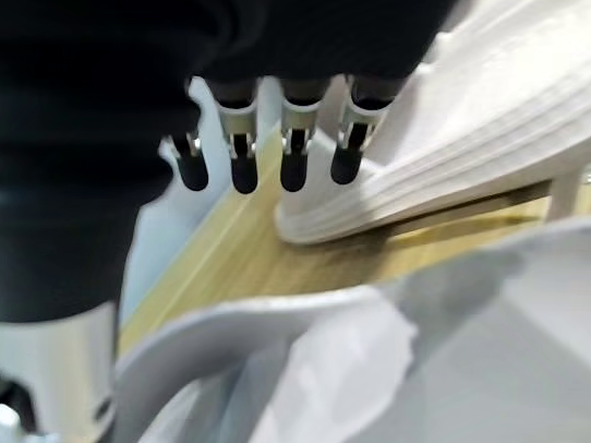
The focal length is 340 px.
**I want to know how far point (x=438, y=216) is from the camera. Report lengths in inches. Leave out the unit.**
9.0

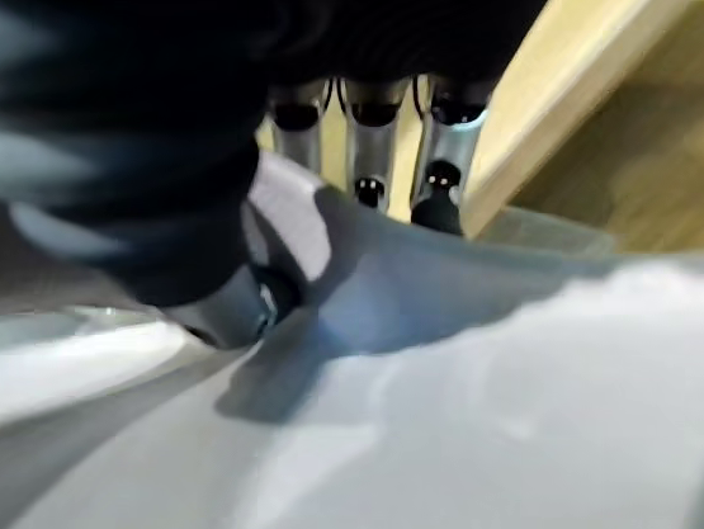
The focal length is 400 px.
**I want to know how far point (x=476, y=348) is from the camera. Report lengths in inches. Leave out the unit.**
4.3

